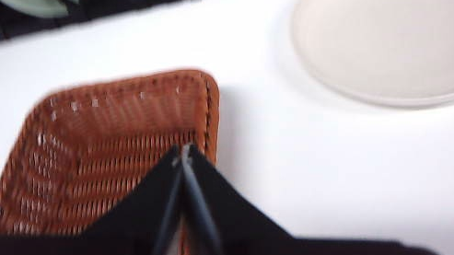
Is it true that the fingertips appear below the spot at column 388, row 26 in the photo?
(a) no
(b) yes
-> b
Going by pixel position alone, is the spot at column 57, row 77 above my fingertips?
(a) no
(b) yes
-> b
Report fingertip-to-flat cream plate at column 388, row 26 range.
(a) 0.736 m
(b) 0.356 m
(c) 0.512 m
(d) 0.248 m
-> b
